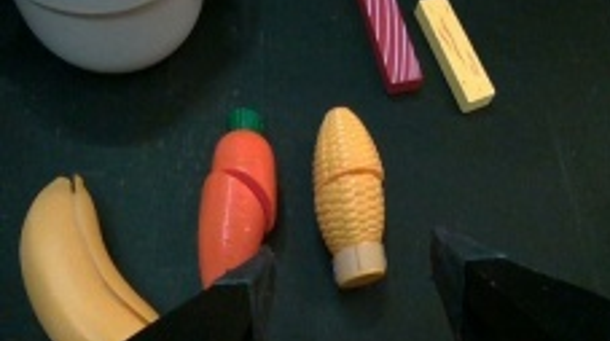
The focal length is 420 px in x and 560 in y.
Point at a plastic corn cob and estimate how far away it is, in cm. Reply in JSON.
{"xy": [350, 191], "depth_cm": 21.4}
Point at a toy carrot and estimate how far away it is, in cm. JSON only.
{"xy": [237, 200], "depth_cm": 20.1}
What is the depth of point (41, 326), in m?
0.20
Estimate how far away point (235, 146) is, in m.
0.21
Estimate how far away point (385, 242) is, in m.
0.25
